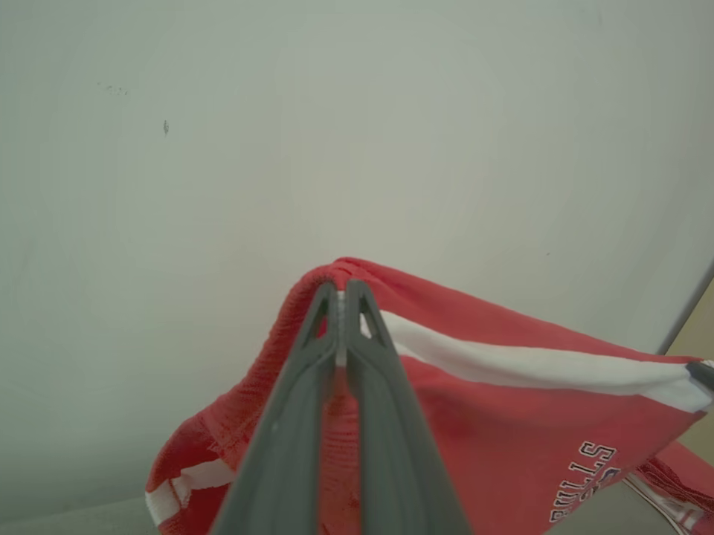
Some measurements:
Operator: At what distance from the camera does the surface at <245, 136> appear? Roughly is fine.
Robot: 13 in.
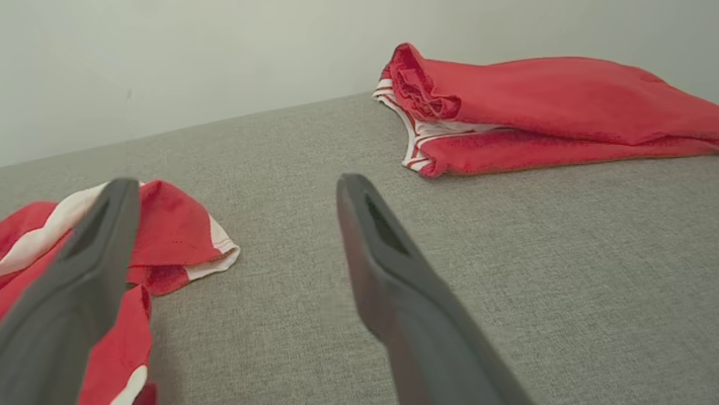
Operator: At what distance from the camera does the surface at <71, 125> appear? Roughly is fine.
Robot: 23 in.
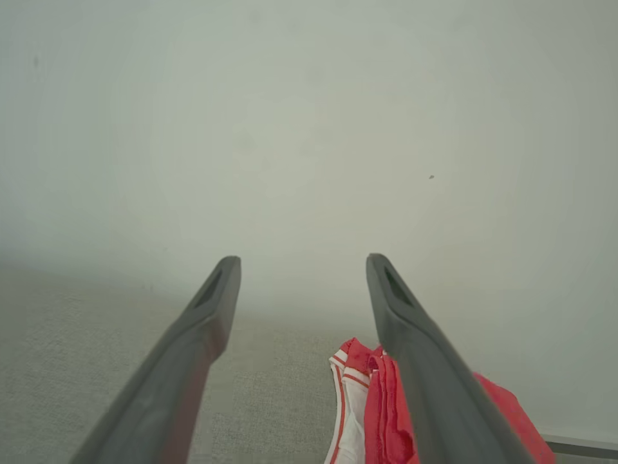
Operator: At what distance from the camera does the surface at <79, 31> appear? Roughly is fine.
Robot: 17 in.
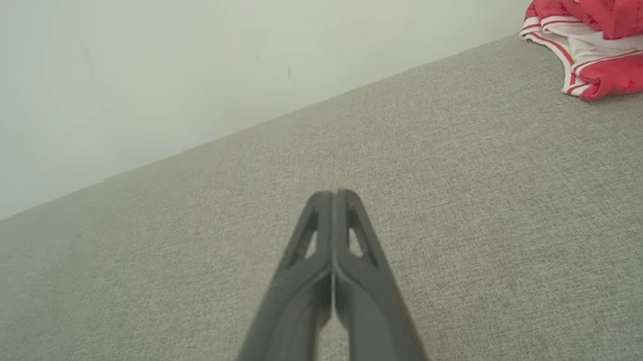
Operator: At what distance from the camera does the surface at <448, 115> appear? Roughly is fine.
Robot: 13 in.
